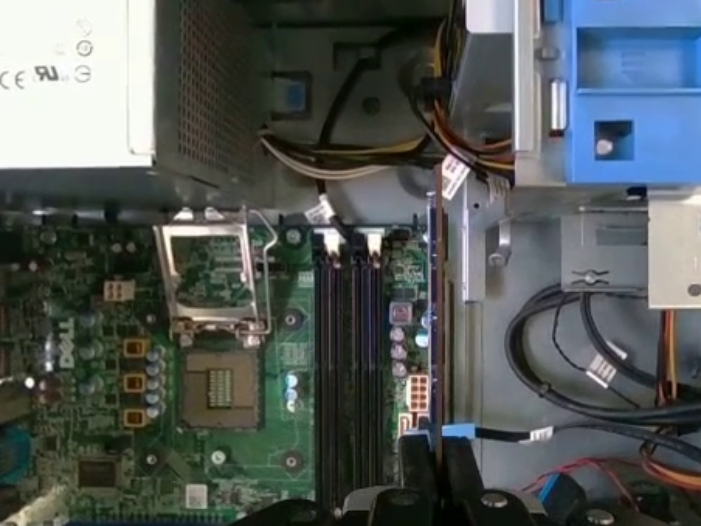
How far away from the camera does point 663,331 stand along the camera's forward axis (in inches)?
10.05

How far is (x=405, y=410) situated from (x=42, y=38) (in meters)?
0.225

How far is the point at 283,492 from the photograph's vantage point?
327 millimetres

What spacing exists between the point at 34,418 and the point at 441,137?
0.261 meters

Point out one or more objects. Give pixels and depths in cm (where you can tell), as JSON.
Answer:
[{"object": "CPU socket", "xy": [217, 328], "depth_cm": 32.2}, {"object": "ram", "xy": [435, 328]}, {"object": "blue drive bracket", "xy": [625, 36], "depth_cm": 16.2}]

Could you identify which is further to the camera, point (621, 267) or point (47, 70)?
point (621, 267)

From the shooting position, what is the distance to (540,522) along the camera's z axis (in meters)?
0.108

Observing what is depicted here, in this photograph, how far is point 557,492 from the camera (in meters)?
0.297

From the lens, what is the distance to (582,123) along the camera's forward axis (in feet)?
0.525

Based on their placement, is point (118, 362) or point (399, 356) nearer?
point (399, 356)

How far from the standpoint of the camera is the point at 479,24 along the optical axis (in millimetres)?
173

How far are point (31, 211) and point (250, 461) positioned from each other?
0.179 meters

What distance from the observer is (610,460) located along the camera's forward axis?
314 millimetres

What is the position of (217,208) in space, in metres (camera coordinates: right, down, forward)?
(-0.063, -0.026, 0.299)

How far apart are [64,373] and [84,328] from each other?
2.7cm

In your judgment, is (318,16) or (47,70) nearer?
(47,70)

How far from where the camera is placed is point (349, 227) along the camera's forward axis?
1.058ft

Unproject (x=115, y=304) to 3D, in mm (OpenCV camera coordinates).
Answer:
(-124, 22, 334)
